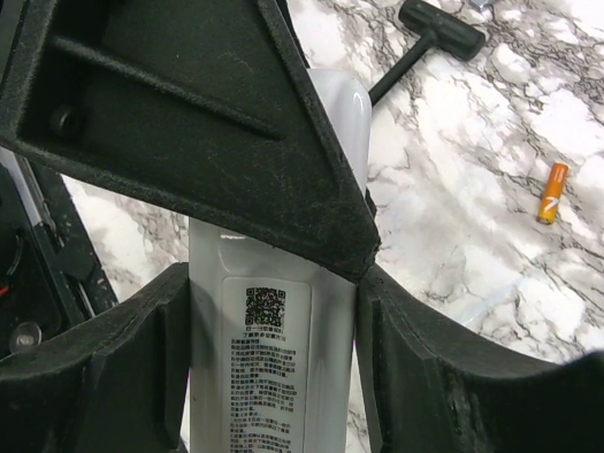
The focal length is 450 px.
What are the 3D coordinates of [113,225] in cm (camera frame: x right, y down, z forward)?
(-16.5, -0.1, 39.1)

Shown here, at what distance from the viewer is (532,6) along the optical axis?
14.32 inches

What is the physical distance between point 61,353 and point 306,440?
79 mm

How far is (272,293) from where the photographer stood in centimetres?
12.3

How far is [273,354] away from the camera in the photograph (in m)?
0.126

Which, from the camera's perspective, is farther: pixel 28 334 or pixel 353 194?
pixel 28 334

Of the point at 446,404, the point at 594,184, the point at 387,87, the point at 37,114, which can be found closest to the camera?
the point at 446,404

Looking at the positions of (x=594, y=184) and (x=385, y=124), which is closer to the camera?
(x=594, y=184)

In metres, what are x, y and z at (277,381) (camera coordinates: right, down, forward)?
(-0.007, 0.043, 0.127)

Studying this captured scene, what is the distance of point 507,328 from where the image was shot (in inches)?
11.56

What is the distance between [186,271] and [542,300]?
0.825ft

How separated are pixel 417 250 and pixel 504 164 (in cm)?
9.0

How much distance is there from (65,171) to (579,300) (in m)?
0.305

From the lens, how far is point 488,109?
344mm

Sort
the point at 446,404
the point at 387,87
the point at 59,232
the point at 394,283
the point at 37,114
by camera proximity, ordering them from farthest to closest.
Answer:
1. the point at 59,232
2. the point at 387,87
3. the point at 394,283
4. the point at 37,114
5. the point at 446,404

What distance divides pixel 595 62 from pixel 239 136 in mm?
351

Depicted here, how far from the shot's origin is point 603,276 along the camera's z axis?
0.290 meters

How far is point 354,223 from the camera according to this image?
10.2 centimetres

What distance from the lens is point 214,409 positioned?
0.131m

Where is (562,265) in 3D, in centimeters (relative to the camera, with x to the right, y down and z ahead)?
(17.1, 2.5, 29.8)

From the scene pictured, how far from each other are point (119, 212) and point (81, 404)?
355mm

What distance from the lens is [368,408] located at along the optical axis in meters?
0.126

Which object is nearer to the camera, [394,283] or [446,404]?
[446,404]
